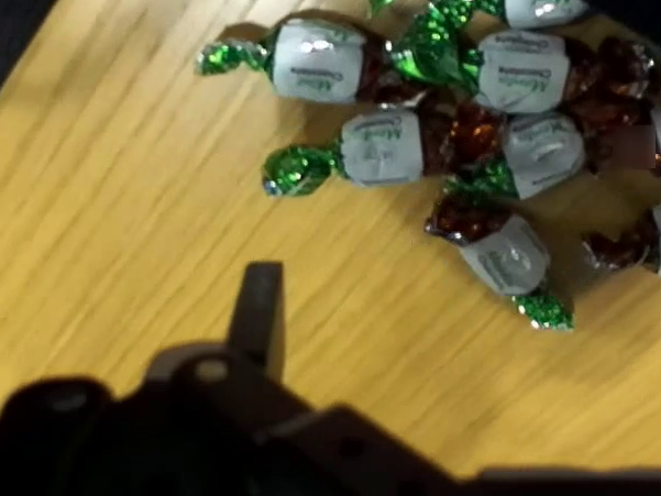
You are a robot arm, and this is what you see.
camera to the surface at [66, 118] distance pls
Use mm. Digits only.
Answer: 222
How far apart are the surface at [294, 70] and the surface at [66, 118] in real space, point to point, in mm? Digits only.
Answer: 69
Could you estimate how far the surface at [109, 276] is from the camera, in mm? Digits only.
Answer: 246
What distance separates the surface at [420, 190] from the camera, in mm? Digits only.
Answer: 228
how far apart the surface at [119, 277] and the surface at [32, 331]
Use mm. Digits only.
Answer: 36
